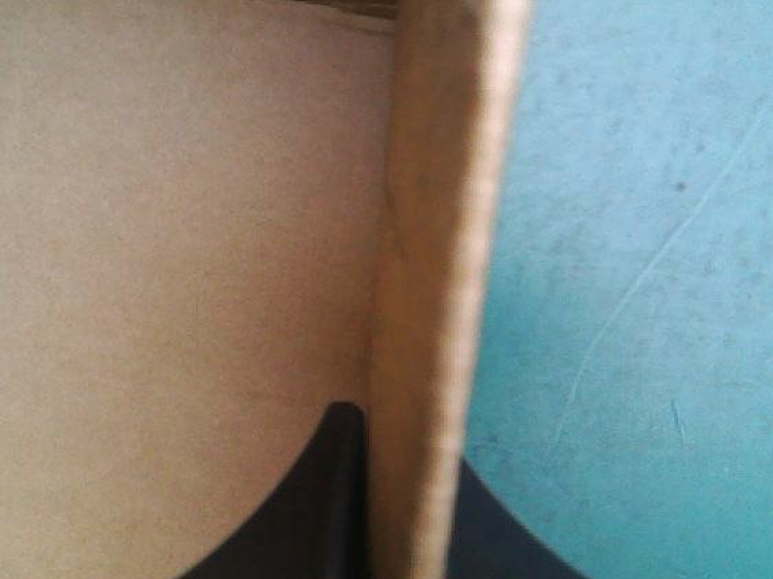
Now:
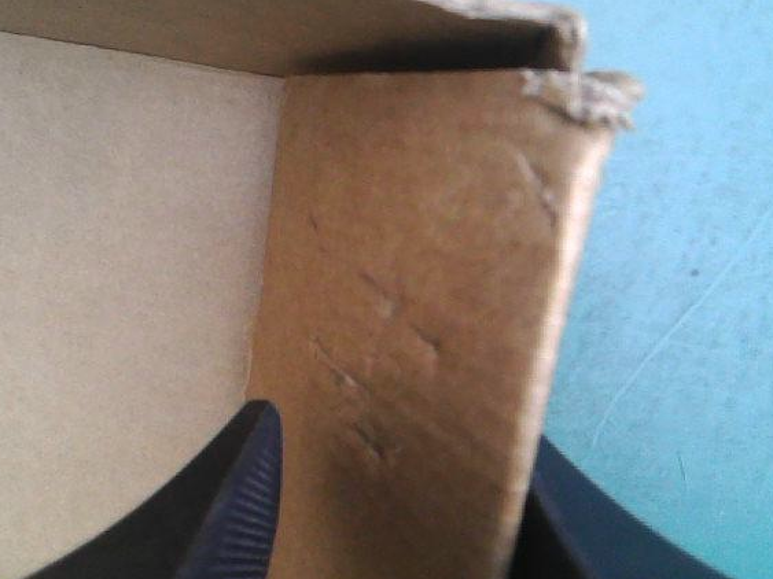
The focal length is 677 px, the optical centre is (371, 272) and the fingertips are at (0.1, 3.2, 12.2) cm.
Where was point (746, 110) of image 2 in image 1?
out of view
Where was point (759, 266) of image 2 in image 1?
[757, 174]
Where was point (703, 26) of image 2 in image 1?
out of view
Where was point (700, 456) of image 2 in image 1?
[698, 404]
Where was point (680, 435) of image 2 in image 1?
[672, 381]
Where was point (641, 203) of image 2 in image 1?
[612, 107]
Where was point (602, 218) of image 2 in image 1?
[566, 128]
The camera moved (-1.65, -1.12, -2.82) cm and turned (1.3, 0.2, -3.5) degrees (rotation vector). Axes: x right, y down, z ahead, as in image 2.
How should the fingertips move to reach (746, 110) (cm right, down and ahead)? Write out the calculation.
In image 1: out of view, so can't triangulate
Depth ≈ 17.2 cm
Right of the camera = (x - centre x) * depth / focal length = (746 - 371) * 17.2 / 677 = 9.5 cm
Down from the camera = (y - centre y) * depth / focal length = (110 - 272) * 17.2 / 677 = -4.1 cm
From the fingertips = (right, down, depth) - fingertips = (9.5, -4.1, 17.2) - (0.1, 3.2, 12.2) = (9.4, -7.3, 5.0) cm
Between the fingers? no
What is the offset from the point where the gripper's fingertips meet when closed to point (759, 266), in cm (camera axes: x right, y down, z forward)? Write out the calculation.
In image 1: (757, 174)
Lens distortion: small
With the camera's turn undone = (757, 174) rotated by (-1.3, -0.2, 3.5) degrees = (758, 213)
Disparity in y = 213 - 266 = -53 px
Pixels from centre = 213 - 272 = -59 px
Depth = (focal length * move down - pixels from centre * move ahead) / disparity = (677 * (-1.12) - (-59) * (-2.82)) / (-53) = (-758.24 - 166.38) / (-53) = -924.62 / (-53) = 17.4 cm
Right of the camera = (x - centre x) * depth / focal length = (759 - 371) * 17.4 / 677 = 10.0 cm
Down from the camera = (y - centre y) * depth / focal length = (266 - 272) * 17.4 / 677 = -0.2 cm
From the fingertips = (right, down, depth) - fingertips = (10.0, -0.2, 17.4) - (0.1, 3.2, 12.2) = (9.9, -3.4, 5.2) cm
Between the fingers? no
